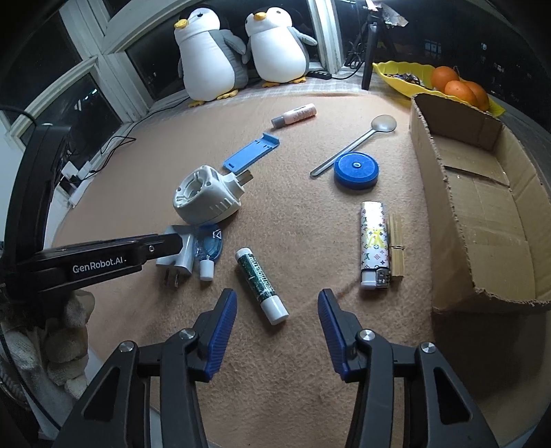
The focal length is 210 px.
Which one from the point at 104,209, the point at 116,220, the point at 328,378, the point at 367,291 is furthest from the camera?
the point at 104,209

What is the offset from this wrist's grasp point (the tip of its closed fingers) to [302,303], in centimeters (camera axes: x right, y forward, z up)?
(2.0, 3.3, -1.4)

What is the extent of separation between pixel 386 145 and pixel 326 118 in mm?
106

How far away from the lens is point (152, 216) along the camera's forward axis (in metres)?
0.263

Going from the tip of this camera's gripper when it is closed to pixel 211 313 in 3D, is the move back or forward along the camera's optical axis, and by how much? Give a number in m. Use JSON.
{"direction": "back", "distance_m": 0.035}

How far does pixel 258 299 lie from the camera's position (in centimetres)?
16.0

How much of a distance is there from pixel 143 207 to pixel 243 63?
0.408 metres

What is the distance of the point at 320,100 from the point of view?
1.047 ft

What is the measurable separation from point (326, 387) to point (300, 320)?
5.8cm

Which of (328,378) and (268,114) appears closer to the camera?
(328,378)

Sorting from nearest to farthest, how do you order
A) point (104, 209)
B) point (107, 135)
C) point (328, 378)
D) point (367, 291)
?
1. point (328, 378)
2. point (367, 291)
3. point (104, 209)
4. point (107, 135)

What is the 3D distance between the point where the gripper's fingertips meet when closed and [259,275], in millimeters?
42

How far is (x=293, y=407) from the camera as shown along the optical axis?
121 mm

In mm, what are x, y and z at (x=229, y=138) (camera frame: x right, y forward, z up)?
(-76, 311, 164)

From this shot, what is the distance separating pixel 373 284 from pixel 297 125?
250 mm

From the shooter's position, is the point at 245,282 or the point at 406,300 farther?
the point at 245,282

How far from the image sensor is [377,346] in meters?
0.068

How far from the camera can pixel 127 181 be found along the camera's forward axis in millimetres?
348

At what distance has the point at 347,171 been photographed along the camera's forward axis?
20.2cm

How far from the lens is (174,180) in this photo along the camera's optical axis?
29.2cm

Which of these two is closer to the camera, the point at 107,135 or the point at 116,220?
the point at 116,220

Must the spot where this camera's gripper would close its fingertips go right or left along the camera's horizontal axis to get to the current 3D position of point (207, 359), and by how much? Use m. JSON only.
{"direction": "left", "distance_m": 0.026}

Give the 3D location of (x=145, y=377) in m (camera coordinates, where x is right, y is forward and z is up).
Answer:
(-0.053, 0.061, -0.056)

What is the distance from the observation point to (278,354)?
14.6 centimetres

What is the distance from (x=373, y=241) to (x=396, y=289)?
0.045 m

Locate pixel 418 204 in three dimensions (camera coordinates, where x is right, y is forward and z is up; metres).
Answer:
(0.143, 0.178, 0.035)

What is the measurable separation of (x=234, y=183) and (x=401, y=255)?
165 millimetres
